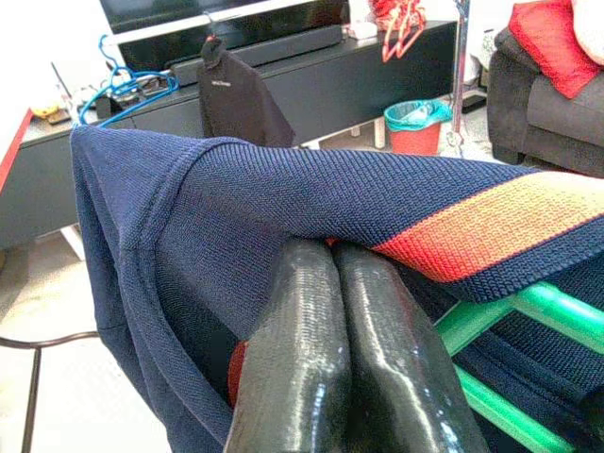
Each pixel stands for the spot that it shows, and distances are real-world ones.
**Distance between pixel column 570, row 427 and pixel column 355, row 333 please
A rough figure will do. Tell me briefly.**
I'd say 73 mm.

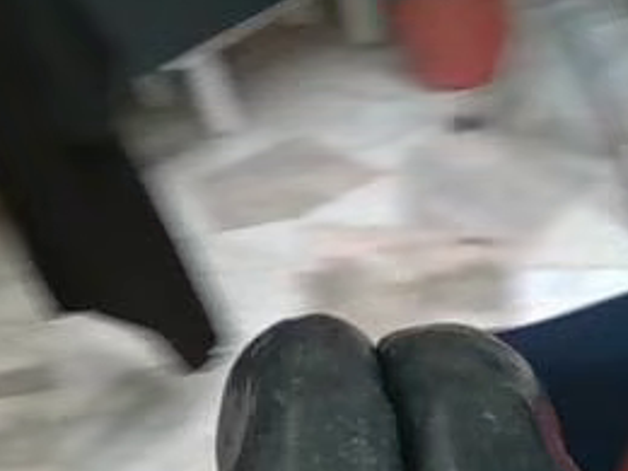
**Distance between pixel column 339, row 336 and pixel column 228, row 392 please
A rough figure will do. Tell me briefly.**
I'd say 11 mm.

